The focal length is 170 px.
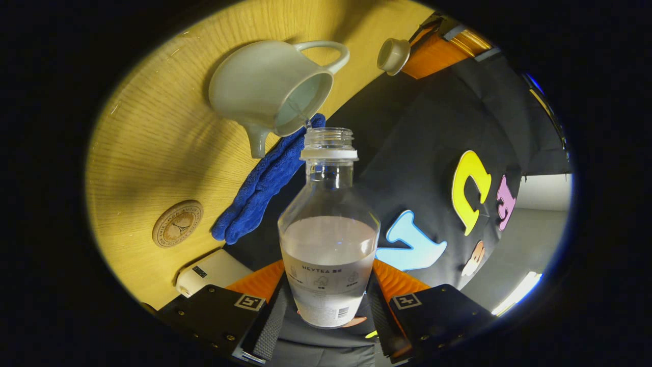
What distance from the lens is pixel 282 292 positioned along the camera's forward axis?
0.285 ft

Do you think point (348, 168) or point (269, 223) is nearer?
point (348, 168)

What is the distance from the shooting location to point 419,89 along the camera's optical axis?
15.87 inches

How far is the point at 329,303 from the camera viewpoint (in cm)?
8.8

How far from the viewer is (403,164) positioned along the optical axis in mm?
413

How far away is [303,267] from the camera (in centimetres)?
8.3

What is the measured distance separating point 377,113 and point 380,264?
0.464m

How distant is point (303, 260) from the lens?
0.082 meters

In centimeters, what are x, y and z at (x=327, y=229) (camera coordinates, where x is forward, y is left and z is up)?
(8.2, 0.0, -2.5)

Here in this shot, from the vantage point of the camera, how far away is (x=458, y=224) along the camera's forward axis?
0.443 meters

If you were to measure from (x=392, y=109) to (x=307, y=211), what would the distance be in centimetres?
49.7

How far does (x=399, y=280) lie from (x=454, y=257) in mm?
673

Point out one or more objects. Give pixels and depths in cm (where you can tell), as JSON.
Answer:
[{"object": "small teapot lid", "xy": [393, 54]}, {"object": "round wooden coaster", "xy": [177, 223]}, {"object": "white box", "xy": [211, 271], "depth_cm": 22.9}, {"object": "open pale ceramic teapot", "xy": [270, 89], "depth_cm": 7.4}, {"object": "tilted bottle", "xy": [328, 239], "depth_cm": 8.0}]

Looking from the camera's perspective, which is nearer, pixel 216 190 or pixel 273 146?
pixel 216 190

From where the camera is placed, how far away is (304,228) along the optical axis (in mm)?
85

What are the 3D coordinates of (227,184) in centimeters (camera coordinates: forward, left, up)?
(23.6, 16.7, 0.6)

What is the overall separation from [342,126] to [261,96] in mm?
381

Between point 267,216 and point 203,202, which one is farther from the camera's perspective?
point 267,216
